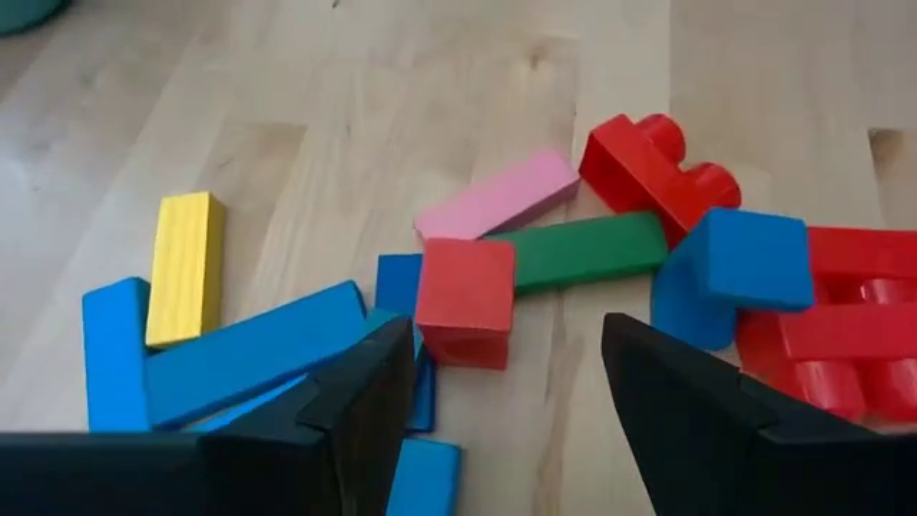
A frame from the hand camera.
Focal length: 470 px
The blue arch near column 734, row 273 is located 80 mm from the end effector's fingertips.
